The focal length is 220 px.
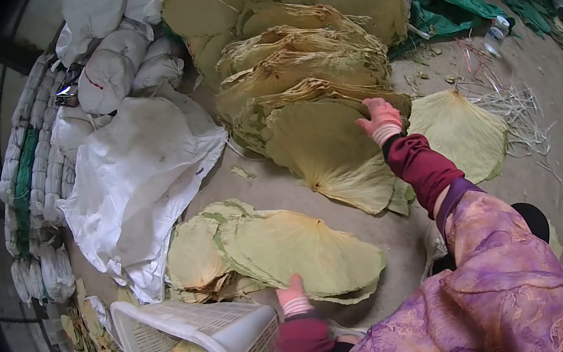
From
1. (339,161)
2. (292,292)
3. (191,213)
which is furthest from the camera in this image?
(191,213)

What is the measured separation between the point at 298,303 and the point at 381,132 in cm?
41.3

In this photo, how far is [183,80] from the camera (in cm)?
101.8

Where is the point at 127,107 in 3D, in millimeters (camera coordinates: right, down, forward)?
(-781, -344, 864)

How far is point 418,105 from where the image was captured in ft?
1.994

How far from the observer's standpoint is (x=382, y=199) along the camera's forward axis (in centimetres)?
60.5

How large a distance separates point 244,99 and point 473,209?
24.47 inches

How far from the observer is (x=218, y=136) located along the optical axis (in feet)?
2.839

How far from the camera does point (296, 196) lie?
2.405 feet

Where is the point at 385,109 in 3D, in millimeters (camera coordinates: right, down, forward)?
(238, -158, 456)

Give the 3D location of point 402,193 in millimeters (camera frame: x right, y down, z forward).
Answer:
(360, 51, 585)

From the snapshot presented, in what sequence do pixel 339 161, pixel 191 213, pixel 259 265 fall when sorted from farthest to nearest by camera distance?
pixel 191 213, pixel 339 161, pixel 259 265

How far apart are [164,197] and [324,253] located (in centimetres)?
72.5

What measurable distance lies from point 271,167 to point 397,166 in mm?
464

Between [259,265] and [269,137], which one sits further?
[269,137]

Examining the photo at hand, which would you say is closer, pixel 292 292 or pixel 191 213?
pixel 292 292

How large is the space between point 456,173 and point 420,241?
36.0 centimetres

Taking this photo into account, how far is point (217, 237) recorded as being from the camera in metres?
0.600

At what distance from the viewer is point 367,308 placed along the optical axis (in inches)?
22.29

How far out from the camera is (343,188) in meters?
0.665

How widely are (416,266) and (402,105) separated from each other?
48.5 centimetres

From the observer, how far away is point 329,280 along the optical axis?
460mm

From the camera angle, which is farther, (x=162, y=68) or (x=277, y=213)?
(x=162, y=68)
